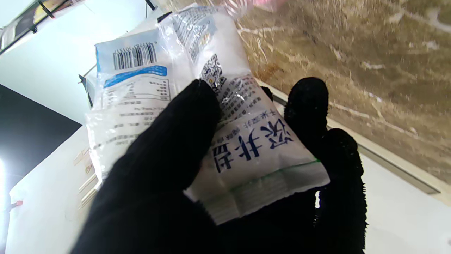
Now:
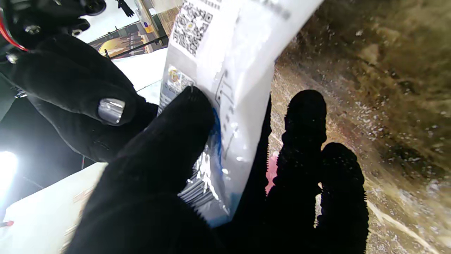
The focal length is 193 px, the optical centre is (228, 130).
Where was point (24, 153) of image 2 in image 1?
[6, 153]
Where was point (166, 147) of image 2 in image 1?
on the gripper
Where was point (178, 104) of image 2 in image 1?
on the gripper
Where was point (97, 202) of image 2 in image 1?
on the gripper
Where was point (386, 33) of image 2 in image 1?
out of view
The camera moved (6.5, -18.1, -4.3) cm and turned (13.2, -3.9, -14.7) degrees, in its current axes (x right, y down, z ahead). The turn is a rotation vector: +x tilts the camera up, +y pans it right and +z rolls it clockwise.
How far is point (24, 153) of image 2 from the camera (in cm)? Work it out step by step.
Match in image 1: (6, 153)
Lens distortion: too large to triangulate
Depth ≈ 280.7 cm
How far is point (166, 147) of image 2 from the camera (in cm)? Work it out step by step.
Match in image 1: it moves with the camera, so can't triangulate
Depth ≈ 6.7 cm
